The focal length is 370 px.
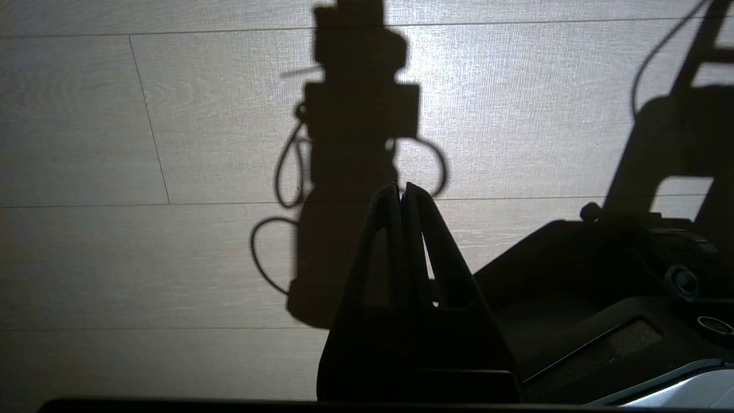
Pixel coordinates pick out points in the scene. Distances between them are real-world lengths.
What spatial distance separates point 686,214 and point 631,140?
0.429 ft

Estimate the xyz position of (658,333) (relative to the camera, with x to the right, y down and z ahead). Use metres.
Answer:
(0.219, 0.093, 0.279)

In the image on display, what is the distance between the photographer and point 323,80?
1.361 ft

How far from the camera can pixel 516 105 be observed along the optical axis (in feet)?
1.384

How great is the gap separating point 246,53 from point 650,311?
17.76 inches

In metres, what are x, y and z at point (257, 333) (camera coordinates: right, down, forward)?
(-0.164, 0.183, 0.553)

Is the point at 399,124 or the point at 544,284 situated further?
the point at 544,284

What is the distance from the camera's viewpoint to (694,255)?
377 mm

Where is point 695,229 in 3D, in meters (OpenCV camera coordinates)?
(0.419, 0.024, 0.474)

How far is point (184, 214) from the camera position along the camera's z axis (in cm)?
48.0

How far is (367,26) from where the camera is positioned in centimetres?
39.4

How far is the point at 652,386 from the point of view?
25.7 centimetres

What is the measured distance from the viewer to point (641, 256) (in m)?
0.404

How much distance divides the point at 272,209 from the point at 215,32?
20.7cm

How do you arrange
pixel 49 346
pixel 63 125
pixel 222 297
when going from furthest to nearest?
pixel 49 346
pixel 222 297
pixel 63 125

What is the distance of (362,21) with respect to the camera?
0.392 meters

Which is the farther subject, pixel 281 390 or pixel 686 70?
pixel 281 390

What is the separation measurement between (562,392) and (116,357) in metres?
0.629

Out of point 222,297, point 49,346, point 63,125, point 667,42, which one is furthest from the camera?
point 49,346

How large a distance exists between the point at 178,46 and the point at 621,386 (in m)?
0.513

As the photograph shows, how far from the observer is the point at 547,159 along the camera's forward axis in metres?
0.444

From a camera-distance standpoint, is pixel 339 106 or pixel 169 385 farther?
pixel 169 385

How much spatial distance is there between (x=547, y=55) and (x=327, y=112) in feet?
0.811
